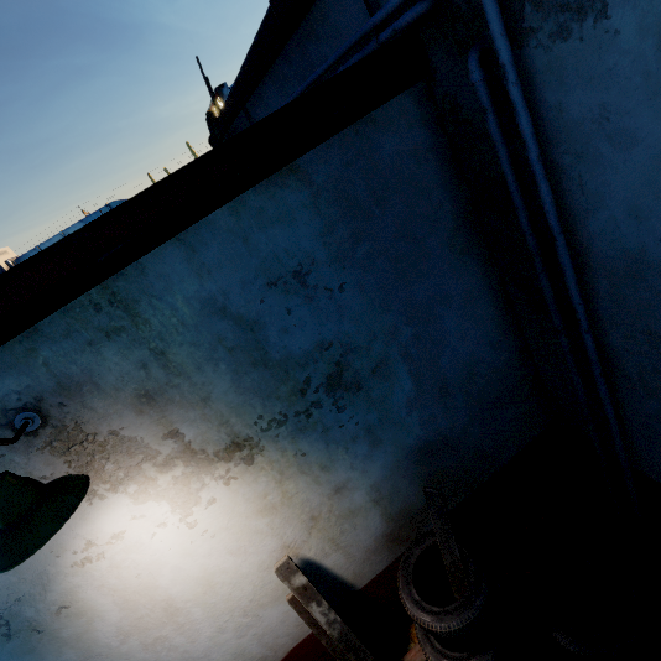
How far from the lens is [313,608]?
308cm

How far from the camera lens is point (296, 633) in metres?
3.33

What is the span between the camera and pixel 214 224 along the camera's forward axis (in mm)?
2213

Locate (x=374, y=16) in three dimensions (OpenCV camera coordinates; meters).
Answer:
(0.26, -1.84, 2.25)

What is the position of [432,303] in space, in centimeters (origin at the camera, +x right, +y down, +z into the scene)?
(75, -20, 288)

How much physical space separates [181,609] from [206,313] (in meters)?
2.15

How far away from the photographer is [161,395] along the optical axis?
7.84 feet

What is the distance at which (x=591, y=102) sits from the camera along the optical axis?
1654mm

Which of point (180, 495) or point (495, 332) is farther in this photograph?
point (495, 332)

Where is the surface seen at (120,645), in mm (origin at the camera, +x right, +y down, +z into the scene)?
(-1419, 2127, 2787)

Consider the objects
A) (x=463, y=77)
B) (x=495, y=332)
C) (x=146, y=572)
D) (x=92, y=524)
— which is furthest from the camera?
(x=495, y=332)

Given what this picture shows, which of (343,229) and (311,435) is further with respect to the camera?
(311,435)

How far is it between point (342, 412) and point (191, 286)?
1361 millimetres

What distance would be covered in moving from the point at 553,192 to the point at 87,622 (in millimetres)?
3868

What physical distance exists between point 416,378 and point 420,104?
6.16 ft

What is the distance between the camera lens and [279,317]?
2.50 metres

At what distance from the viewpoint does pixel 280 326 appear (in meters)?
2.52

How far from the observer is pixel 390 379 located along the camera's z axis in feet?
9.65

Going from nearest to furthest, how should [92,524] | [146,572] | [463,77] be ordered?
[463,77] → [92,524] → [146,572]

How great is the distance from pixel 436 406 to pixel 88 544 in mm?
2519

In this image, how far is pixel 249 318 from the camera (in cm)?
244

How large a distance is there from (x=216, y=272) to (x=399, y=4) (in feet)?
5.77

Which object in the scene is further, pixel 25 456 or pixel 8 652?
pixel 8 652
